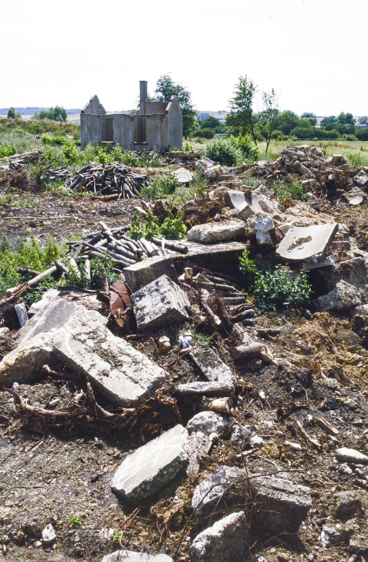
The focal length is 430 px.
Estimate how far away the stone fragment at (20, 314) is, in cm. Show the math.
Edge pixels: (18, 303), (25, 323)
Physical size ≈ 27.4 cm
Apparent size = √((25 - 18)² + (323 - 303)²) = 21 px
Distance from the camera = focal length · physical size / apparent size = 430 · 27.4 / 21 = 561.0 cm
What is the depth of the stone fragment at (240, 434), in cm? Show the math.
Edge pixels: (231, 431), (251, 438)
Physical size ≈ 17.1 cm
Apparent size = √((251 - 231)² + (438 - 431)²) = 21 px
Distance from the camera = focal length · physical size / apparent size = 430 · 17.1 / 21 = 350.1 cm
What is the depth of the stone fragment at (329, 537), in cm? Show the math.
Edge pixels: (327, 524), (327, 548)
Physical size ≈ 15.9 cm
Apparent size = 548 - 524 = 24 px
Distance from the camera = focal length · physical size / apparent size = 430 · 15.9 / 24 = 284.9 cm
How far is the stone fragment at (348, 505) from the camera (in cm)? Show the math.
Edge pixels: (348, 490), (347, 519)
Physical size ≈ 20.1 cm
Apparent size = √((348 - 347)² + (519 - 490)²) = 29 px
Distance from the camera = focal length · physical size / apparent size = 430 · 20.1 / 29 = 298.0 cm
